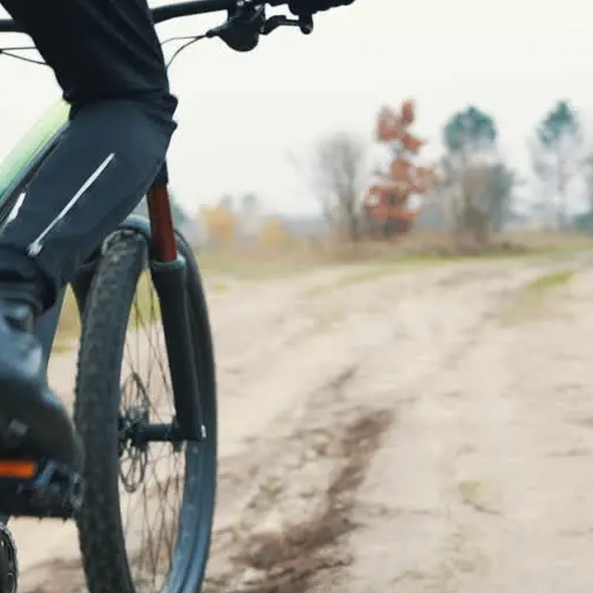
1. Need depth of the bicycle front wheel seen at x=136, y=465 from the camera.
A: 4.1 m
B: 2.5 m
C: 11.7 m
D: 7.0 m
B: 2.5 m
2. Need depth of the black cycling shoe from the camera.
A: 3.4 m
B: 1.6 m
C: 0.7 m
B: 1.6 m
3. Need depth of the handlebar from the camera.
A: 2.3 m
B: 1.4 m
A: 2.3 m
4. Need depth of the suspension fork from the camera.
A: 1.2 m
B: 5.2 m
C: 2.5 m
C: 2.5 m
